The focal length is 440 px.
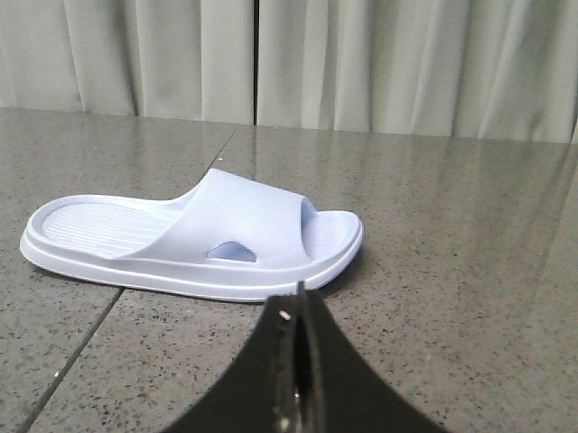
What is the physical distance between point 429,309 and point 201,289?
5.73 inches

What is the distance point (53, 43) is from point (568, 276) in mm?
765

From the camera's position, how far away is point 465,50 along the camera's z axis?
2.223 ft

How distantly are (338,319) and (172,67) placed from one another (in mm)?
589

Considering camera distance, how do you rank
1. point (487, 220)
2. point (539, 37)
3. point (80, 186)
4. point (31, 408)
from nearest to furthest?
point (31, 408)
point (487, 220)
point (80, 186)
point (539, 37)

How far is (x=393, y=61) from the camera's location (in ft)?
2.281

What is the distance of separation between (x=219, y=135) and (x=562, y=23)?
0.529 meters

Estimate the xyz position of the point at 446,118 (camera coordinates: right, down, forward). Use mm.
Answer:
(257, -140, 715)

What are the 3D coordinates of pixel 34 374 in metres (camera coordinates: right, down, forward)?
(-0.123, 0.083, 0.220)

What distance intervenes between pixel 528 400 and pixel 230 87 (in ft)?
2.046

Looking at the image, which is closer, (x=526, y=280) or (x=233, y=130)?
(x=526, y=280)

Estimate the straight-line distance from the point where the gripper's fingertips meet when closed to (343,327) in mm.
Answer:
157

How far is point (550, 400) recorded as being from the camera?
0.221 m

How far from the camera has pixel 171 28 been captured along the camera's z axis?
2.327ft

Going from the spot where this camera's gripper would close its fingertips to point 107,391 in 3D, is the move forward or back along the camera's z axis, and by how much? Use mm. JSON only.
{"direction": "forward", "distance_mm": 96}

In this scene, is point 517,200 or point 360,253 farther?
point 517,200

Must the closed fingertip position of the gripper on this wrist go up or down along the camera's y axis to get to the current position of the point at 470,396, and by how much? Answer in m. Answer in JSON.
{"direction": "down", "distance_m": 0.062}

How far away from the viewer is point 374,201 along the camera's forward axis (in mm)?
456

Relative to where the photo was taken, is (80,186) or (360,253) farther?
(80,186)

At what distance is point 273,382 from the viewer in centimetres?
7.4

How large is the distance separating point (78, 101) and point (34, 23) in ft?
0.429

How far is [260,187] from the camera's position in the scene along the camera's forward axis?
1.091ft

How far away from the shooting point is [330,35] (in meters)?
0.680

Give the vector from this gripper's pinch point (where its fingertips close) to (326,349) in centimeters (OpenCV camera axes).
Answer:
(0.5, -0.5, -3.2)

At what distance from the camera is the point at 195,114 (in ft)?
2.494

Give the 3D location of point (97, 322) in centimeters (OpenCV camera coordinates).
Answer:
(-10.9, 6.7, 25.8)

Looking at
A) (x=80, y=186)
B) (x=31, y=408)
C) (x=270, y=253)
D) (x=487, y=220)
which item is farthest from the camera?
(x=80, y=186)
